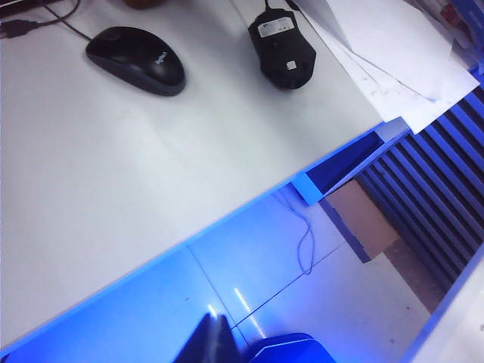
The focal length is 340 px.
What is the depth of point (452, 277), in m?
1.253
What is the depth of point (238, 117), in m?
0.409
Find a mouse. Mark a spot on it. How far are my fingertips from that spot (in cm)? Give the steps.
Where the fingertips would meet: at (214, 320), depth ≈ 9.5 cm
Mouse: at (281, 51), depth ≈ 42.6 cm
Ahead = object depth - fingertip depth = 42.6 - 9.5 = 33.1 cm
Right of the fingertips ≈ 5.0 cm
Down from the fingertips ≈ -20.0 cm
Distance = √(ahead² + right² + down²) = √(33.1² + 5.0² + (-20.0)²) = 39.0 cm
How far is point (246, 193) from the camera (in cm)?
36.7
